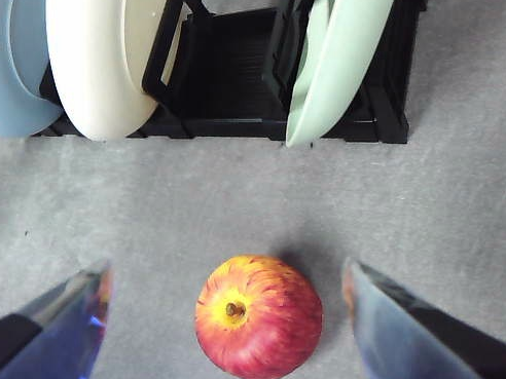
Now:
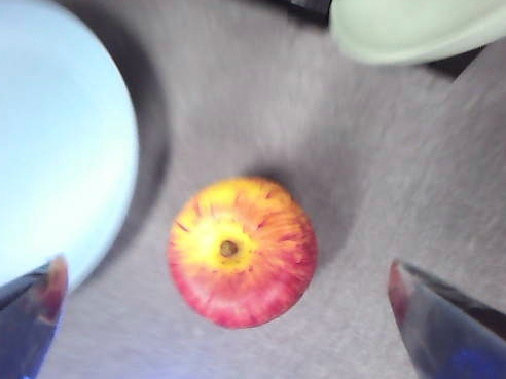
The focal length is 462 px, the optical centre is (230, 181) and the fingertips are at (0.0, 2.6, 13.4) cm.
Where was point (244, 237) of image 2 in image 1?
[240, 297]
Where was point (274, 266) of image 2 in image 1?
[262, 312]
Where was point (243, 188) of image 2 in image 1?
[235, 260]
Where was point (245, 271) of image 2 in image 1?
[245, 323]
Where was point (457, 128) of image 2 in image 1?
[420, 178]
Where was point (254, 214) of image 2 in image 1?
[242, 276]
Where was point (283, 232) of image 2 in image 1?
[265, 284]
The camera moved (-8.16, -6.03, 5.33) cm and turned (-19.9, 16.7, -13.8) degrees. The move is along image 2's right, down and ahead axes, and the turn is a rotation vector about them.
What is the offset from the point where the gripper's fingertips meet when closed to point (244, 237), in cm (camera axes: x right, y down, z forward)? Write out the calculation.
Match in image 1: (240, 297)
Lens distortion: small
With the camera's turn undone = (240, 297) rotated by (19.9, -16.7, 13.8) degrees = (94, 118)
Disparity in x = 94 - 244 = -150 px
Pixels from centre = 94 - 230 = -136 px
Depth = (focal length × move right - pixels from centre × move ahead) / disparity = (462 × (-8.16) - (-136) × 5.33) / (-150) = (-3769.92 - (-724.88)) / (-150) = -3045.04 / (-150) = 20.3 cm
Right of the camera = (x - centre x) × depth / focal length = (244 - 230) × 20.3 / 462 = 0.6 cm
Down from the camera = (y - centre y) × depth / focal length = (237 - 181) × 20.3 / 462 = 2.5 cm
From the fingertips = (right, down, depth) - fingertips = (0.6, 2.5, 20.3) - (0.0, 2.6, 13.4) = (0.6, -0.1, 6.9) cm
Would the fingertips close on that exact spot? no
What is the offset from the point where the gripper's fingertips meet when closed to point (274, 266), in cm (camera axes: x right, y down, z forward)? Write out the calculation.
Match in image 1: (262, 312)
Lens distortion: small
With the camera's turn undone = (262, 312) rotated by (19.9, -16.7, 13.8) degrees = (114, 137)
Disparity in x = 114 - 274 = -160 px
Pixels from centre = 114 - 230 = -116 px
Depth = (focal length × move right - pixels from centre × move ahead) / disparity = (462 × (-8.16) - (-116) × 5.33) / (-160) = (-3769.92 - (-618.28)) / (-160) = -3151.64 / (-160) = 19.7 cm
Right of the camera = (x - centre x) × depth / focal length = (274 - 230) × 19.7 / 462 = 1.9 cm
Down from the camera = (y - centre y) × depth / focal length = (266 - 181) × 19.7 / 462 = 3.6 cm
From the fingertips = (right, down, depth) - fingertips = (1.9, 3.6, 19.7) - (0.0, 2.6, 13.4) = (1.9, 1.0, 6.3) cm
Would the fingertips close on that exact spot? no
